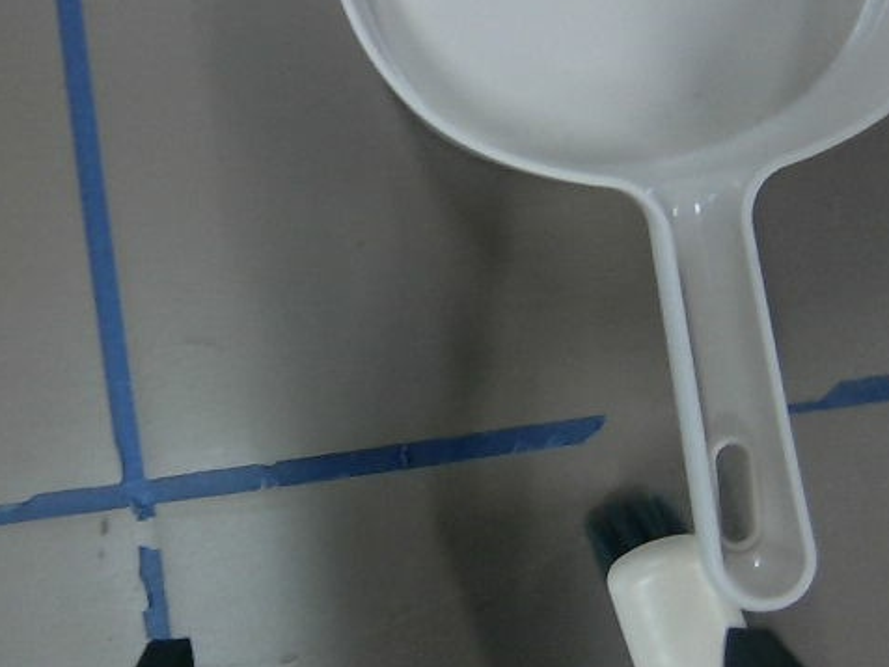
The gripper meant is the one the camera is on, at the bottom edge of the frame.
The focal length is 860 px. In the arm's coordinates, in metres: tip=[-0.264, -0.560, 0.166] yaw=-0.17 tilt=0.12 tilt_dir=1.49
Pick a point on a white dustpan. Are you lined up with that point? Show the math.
White dustpan: pixel (664, 49)
Spot straight below the gripper: (427, 498)
Gap right in the image ≈ 0.094 m
Gap up in the image ≈ 0.169 m
Image right, in the arm's axes = (cos(yaw), sin(yaw)) = (cos(-0.17), sin(-0.17)) = (0.986, -0.169)
Image up, in the arm's axes = (-sin(yaw), cos(yaw)) = (0.169, 0.986)
Move = gap right × image right + gap up × image up = 0.094 × (0.986, -0.169) + 0.169 × (0.169, 0.986) = (0.121, 0.151) m
New position = tip + move = (-0.264, -0.560) + (0.121, 0.151) = (-0.143, -0.409) m
Distance to move = √(0.121² + 0.151²) = 0.193 m
Lined up (within 0.02 m)? 0.193 ≥ 0.02, so no
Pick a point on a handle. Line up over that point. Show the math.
Handle: pixel (738, 444)
Spot straight below the gripper: (427, 498)
Gap right in the image ≈ 0.093 m
Gap up in the image ≈ 0.027 m
Image right, in the arm's axes = (cos(yaw), sin(yaw)) = (cos(-0.17), sin(-0.17)) = (0.986, -0.169)
Image up, in the arm's axes = (-sin(yaw), cos(yaw)) = (0.169, 0.986)
Move = gap right × image right + gap up × image up = 0.093 × (0.986, -0.169) + 0.027 × (0.169, 0.986) = (0.096, 0.011) m
New position = tip + move = (-0.264, -0.560) + (0.096, 0.011) = (-0.168, -0.549) m
Distance to move = √(0.096² + 0.011²) = 0.097 m
Already lined up (within 0.02 m)? 0.097 ≥ 0.02, so no
